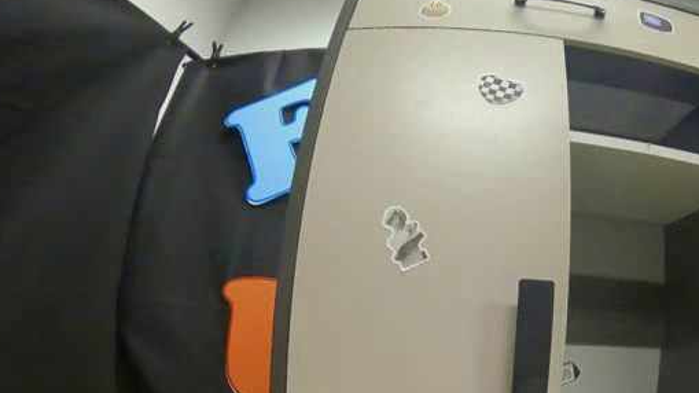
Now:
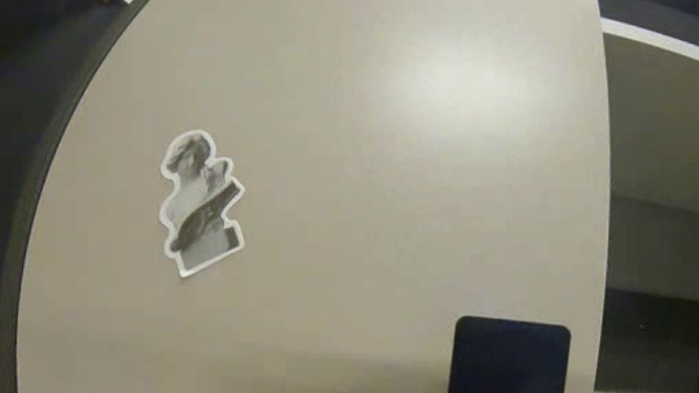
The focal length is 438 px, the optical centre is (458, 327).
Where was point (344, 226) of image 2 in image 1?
[471, 253]
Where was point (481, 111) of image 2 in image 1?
[520, 204]
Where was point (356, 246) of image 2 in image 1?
[477, 261]
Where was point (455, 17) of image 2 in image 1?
[504, 151]
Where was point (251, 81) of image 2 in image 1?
[417, 185]
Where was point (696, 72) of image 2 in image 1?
[627, 156]
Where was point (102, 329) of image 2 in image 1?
[355, 297]
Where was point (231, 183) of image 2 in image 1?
[419, 234]
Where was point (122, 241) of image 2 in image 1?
[364, 257]
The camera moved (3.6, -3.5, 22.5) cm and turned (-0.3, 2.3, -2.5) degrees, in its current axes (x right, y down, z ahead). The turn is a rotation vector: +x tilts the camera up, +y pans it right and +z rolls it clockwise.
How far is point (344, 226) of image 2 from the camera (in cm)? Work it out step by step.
Match in image 1: (471, 253)
Lens distortion: too large to triangulate
Estimated depth ≈ 13.2 cm
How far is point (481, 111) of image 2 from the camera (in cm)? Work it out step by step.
Match in image 1: (520, 204)
Lens distortion: too large to triangulate
Estimated depth ≈ 13.6 cm
